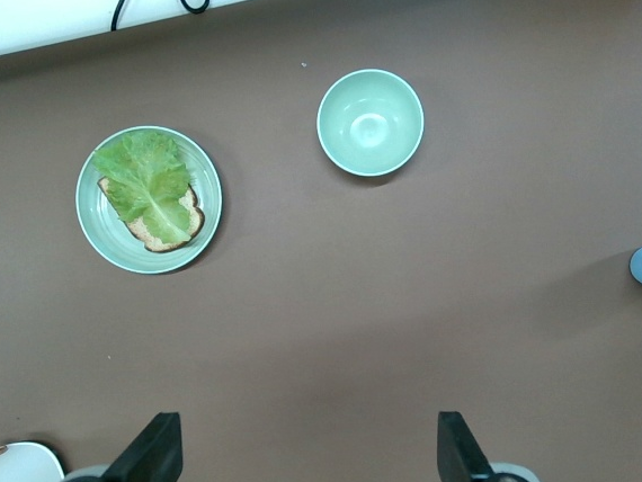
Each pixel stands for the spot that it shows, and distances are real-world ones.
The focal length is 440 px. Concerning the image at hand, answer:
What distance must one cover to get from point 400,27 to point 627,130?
34.4cm

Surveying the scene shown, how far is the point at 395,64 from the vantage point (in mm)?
604

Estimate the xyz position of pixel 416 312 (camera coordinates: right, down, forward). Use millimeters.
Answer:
(133, 100, 602)

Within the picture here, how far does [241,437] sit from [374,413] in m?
0.192

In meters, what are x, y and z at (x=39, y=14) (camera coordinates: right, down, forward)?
(-0.365, -0.295, 0.591)

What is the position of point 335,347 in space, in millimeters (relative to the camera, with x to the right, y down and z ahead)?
(20, 150, 607)

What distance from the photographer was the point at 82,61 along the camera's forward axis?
0.628m

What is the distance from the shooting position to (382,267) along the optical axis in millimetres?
604

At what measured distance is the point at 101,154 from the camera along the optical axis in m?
0.590

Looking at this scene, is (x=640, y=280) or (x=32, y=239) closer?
(x=640, y=280)

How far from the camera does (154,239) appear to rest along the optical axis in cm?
59.4

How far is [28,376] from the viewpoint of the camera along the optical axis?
63.1 cm

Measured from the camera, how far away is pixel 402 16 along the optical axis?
604 mm

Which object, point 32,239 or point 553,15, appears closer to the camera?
point 553,15

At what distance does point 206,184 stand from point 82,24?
0.267 meters

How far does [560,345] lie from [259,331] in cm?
42.3

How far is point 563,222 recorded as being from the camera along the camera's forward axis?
0.591 metres

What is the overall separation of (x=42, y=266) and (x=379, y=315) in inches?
19.00

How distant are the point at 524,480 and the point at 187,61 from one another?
2.119 feet

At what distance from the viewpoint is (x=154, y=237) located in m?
0.592

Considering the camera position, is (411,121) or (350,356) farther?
(350,356)
